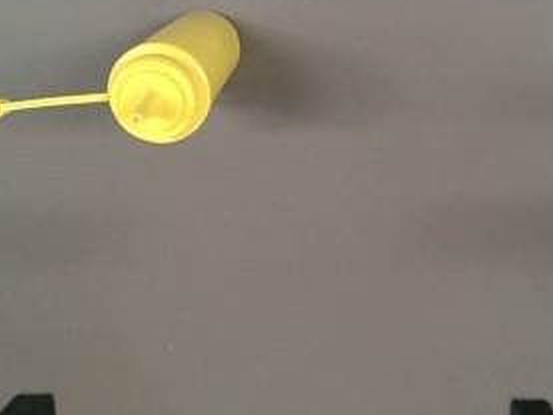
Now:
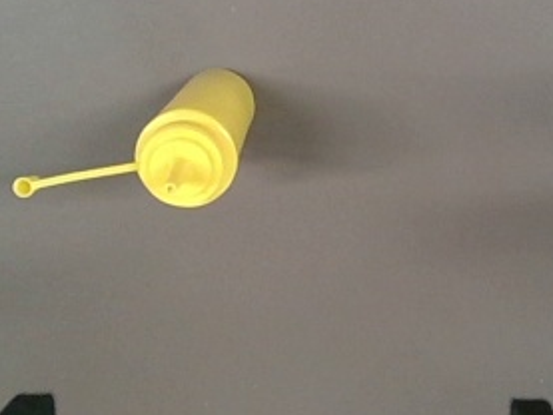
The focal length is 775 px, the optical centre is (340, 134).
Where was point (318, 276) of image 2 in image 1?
[291, 229]
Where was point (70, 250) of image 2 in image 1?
[45, 182]
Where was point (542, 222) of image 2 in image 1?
[521, 193]
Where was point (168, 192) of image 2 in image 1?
[135, 123]
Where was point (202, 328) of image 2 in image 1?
[171, 271]
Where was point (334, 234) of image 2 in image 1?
[311, 188]
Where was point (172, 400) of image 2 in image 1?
[137, 340]
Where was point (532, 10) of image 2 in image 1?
out of view
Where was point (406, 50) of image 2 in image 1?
[398, 7]
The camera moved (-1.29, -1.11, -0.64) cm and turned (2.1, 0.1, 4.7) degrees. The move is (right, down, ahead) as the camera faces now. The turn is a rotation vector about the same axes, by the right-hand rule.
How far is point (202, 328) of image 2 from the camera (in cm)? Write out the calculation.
Same point in image 1: (171, 271)
Lens distortion: small
Without the rotation = (171, 271) rotated by (-2.1, -0.1, -4.7) degrees = (181, 314)
Disparity in x = 181 - 202 = -21 px
Pixels from centre = 181 - 340 = -159 px
Depth = (focal length * move right - pixels from centre * move ahead) / disparity = (775 * (-1.29) - (-159) * (-0.64)) / (-21) = (-999.75 - 101.76) / (-21) = -1101.51 / (-21) = 52.5 cm
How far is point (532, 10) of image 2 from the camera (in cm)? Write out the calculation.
Same point in image 1: out of view, so can't triangulate
Estimated depth ~ 48.9 cm
